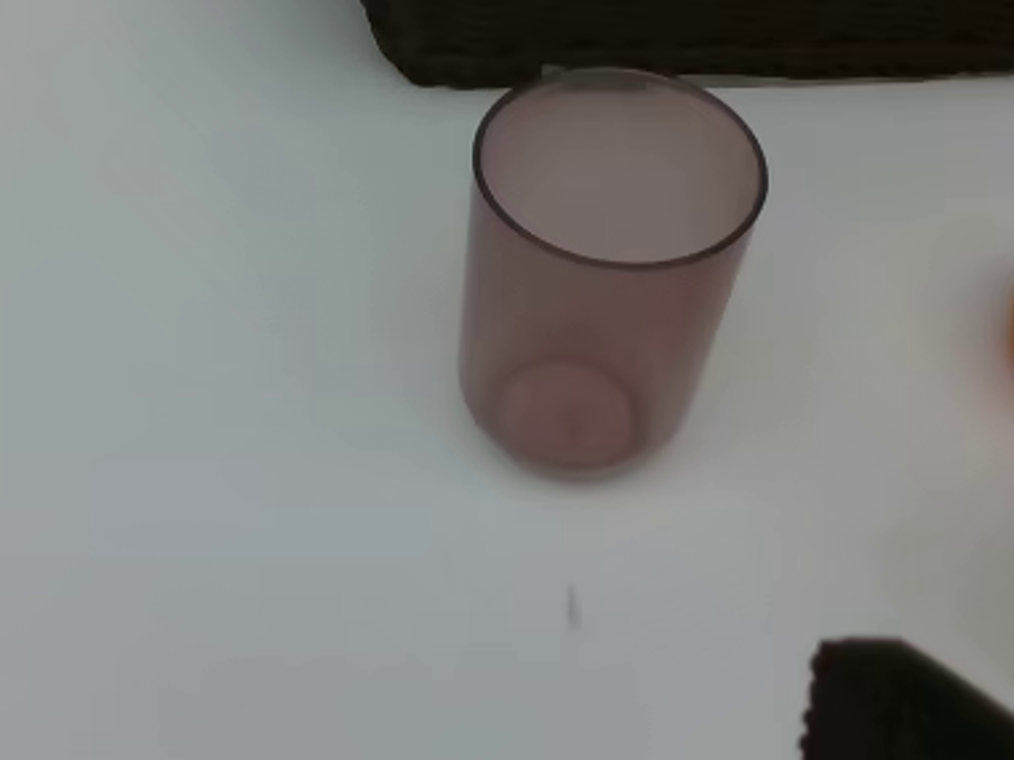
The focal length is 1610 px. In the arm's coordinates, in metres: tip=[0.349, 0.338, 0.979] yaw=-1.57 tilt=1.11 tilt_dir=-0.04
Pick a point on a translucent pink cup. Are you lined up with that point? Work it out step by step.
Translucent pink cup: pixel (620, 177)
Where the gripper would land if lowered vertically: below the image
Error right in the image ≈ 0.096 m
Error up in the image ≈ 0.229 m
Image right, in the arm's axes = (cos(yaw), sin(yaw)) = (cos(-1.57), sin(-1.57)) = (0.001, -1.000)
Image up, in the arm's axes = (-sin(yaw), cos(yaw)) = (1.000, 0.001)
Move = error right * image right + error up * image up = 0.096 * (0.001, -1.000) + 0.229 * (1.000, 0.001) = (0.229, -0.096) m
Target = tip + move = (0.349, 0.338) + (0.229, -0.096) = (0.578, 0.242) m
Length of the move = sqrt(0.229^2 + (-0.096)^2) = 0.248 m
Lined up (within 0.02 m)? 0.248 >= 0.02, so no
